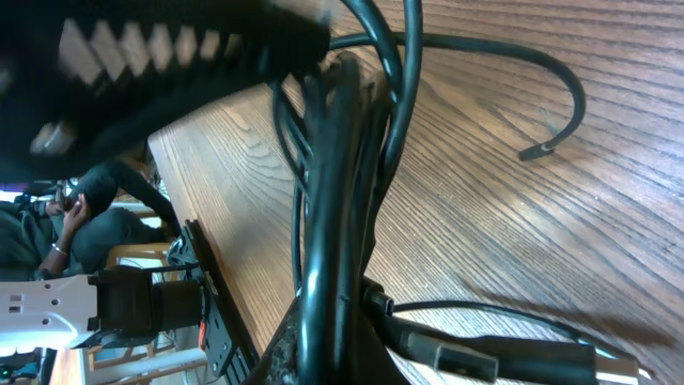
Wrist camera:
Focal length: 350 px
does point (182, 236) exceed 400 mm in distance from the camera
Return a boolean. True
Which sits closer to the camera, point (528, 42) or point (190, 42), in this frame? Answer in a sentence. Point (190, 42) is closest.
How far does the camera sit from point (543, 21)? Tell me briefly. Maybe 215 mm.
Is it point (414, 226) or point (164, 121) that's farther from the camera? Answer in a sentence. That's point (414, 226).
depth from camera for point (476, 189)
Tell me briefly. Around 239 mm.
